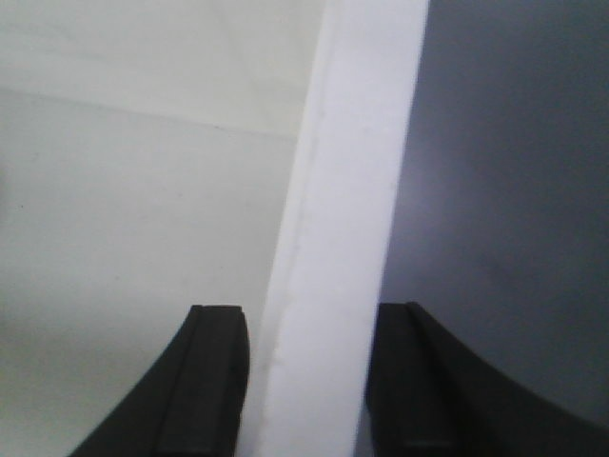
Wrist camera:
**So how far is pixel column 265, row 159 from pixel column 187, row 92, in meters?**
Straight-line distance, pixel column 265, row 159 to pixel column 187, row 92: 0.065m.

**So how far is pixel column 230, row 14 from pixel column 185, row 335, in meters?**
Straight-line distance, pixel column 230, row 14 to pixel column 185, row 335: 0.135m.

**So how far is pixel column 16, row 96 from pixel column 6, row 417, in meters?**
Straight-line distance, pixel column 16, row 96 to pixel column 6, row 417: 0.206m.

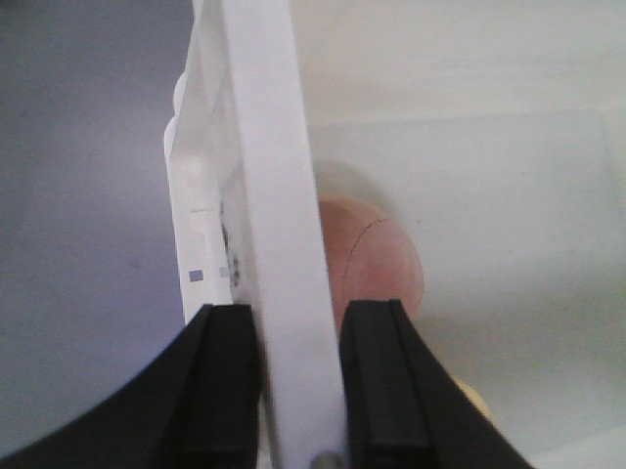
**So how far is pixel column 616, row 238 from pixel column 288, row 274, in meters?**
Straight-line distance, pixel column 616, row 238 to pixel column 288, row 274: 0.447m.

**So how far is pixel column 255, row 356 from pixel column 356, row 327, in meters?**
Straight-line distance, pixel column 255, row 356 to pixel column 356, row 327: 0.021m.

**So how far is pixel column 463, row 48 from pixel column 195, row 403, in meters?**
Straight-line distance, pixel column 463, row 48 to pixel column 195, row 403: 0.269m.

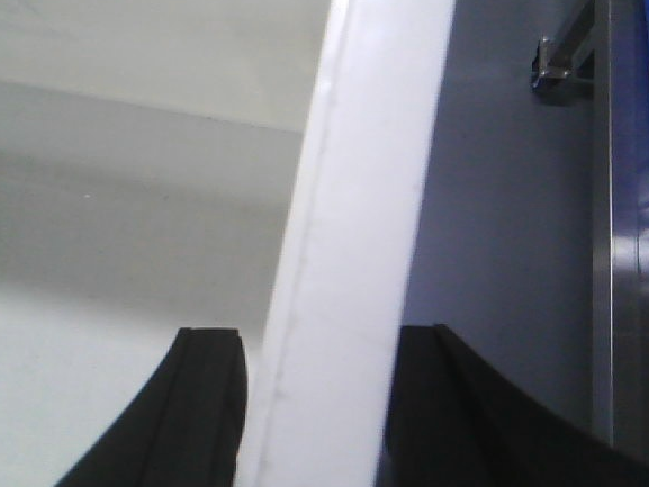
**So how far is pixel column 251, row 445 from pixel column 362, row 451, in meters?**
Straight-line distance, pixel column 251, row 445 to pixel column 362, row 451: 0.016m.

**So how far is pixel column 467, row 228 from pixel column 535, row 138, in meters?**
Straight-line distance, pixel column 467, row 228 to pixel column 535, row 138: 0.265m.

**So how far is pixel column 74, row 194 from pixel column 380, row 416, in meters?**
Straight-line distance, pixel column 74, row 194 to pixel column 380, row 416: 0.269m.

